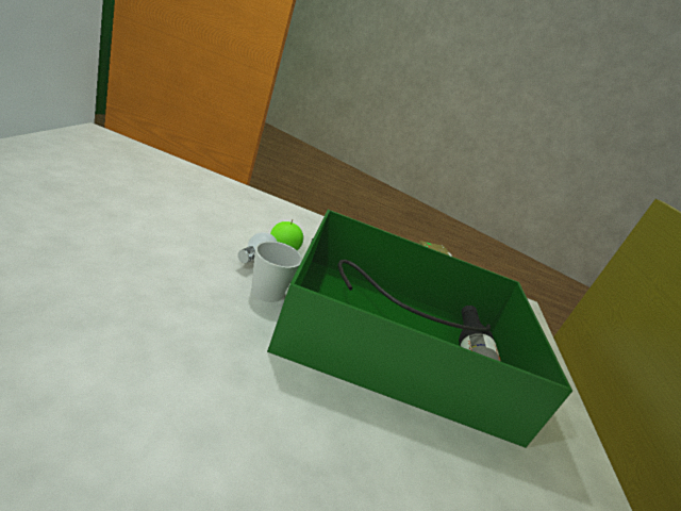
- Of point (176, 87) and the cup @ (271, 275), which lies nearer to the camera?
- the cup @ (271, 275)
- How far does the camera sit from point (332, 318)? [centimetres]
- 56.6 cm
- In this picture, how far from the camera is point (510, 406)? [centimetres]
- 58.7 cm
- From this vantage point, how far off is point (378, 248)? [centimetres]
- 83.6 cm
